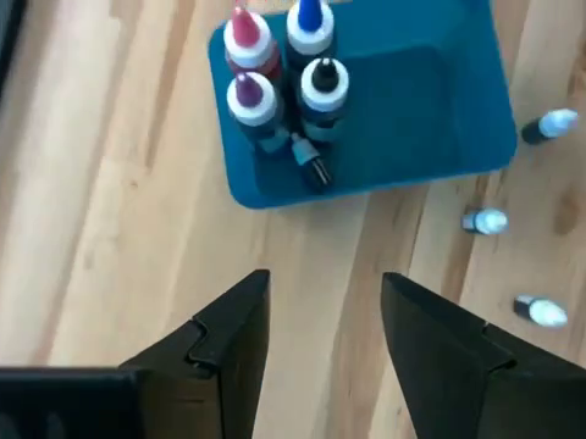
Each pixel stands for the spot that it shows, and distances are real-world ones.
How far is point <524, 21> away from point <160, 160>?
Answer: 31.3 centimeters
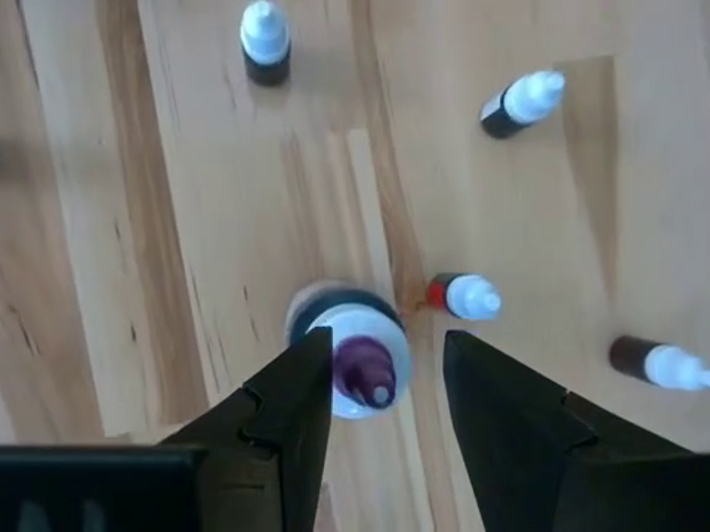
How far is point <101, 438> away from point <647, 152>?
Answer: 28.0 centimeters
